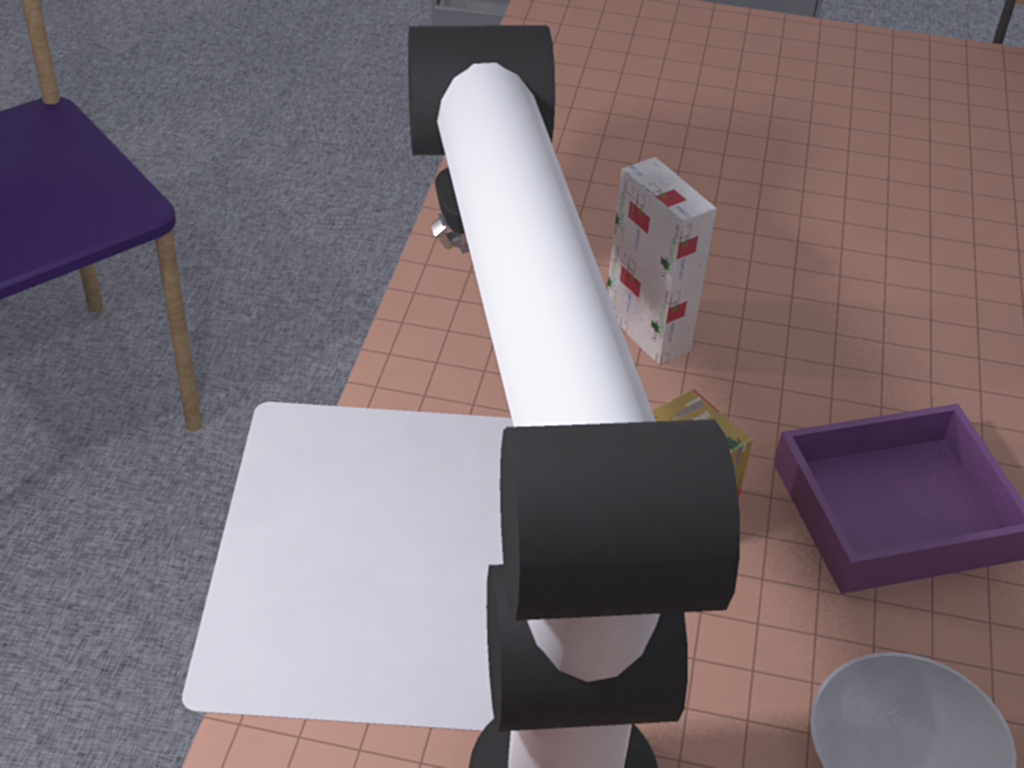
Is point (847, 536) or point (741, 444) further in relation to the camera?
point (847, 536)

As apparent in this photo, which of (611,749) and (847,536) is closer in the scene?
(611,749)

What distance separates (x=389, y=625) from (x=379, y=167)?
6.619ft

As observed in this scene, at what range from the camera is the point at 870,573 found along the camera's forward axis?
117.9 centimetres

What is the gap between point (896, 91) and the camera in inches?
69.26

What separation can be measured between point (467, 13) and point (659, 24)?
4.091 ft

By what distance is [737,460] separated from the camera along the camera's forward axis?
116.3 centimetres

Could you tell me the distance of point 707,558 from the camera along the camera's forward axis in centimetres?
72.8

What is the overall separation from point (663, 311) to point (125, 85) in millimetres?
2231

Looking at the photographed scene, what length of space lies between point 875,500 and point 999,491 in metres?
0.11

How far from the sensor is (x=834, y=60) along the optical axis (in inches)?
71.08

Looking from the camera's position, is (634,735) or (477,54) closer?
(634,735)

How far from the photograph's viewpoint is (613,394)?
0.80 meters

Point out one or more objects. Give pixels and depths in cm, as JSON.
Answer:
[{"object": "tray", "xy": [901, 497], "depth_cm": 126.8}]

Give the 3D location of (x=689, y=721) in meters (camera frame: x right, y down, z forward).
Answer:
(0.137, 0.261, 1.095)

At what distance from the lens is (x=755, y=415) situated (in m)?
1.34

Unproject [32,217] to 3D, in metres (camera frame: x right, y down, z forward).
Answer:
(-0.722, -0.251, 2.133)

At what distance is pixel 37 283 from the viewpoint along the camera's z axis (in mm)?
2058
